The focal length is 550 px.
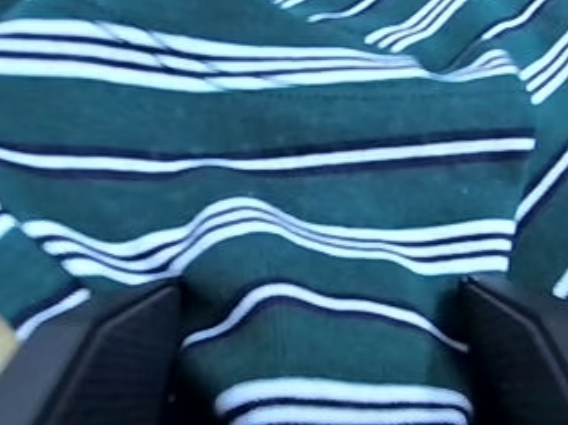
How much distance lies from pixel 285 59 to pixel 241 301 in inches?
2.42

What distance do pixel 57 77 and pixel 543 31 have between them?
0.460 ft

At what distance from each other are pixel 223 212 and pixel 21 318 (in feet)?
0.137

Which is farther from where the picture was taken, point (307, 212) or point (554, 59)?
point (554, 59)

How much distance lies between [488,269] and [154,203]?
65 millimetres

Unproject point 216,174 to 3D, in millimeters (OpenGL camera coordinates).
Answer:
(-14, 7, -112)

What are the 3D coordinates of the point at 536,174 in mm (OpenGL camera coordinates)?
(59, 9, -133)

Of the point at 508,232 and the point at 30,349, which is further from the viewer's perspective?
the point at 508,232

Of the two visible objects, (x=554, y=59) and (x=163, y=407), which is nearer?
(x=163, y=407)

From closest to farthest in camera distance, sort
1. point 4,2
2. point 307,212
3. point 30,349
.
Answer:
point 30,349 → point 307,212 → point 4,2

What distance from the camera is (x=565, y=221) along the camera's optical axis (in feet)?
0.406

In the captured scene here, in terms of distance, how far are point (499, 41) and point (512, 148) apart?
2.51 inches

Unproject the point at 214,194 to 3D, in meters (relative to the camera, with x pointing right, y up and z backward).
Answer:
(-0.014, 0.003, -0.108)

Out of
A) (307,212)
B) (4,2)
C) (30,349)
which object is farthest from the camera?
(4,2)

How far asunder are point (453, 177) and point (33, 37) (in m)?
0.091

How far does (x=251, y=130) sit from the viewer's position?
116mm

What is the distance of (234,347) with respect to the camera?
8.3 cm

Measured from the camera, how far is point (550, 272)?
11.3 centimetres

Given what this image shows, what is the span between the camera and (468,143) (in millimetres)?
119

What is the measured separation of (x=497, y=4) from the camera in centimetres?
18.5

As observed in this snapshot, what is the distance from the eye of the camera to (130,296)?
0.078 m

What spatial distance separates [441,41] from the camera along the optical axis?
0.560ft

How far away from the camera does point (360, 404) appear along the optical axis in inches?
3.06
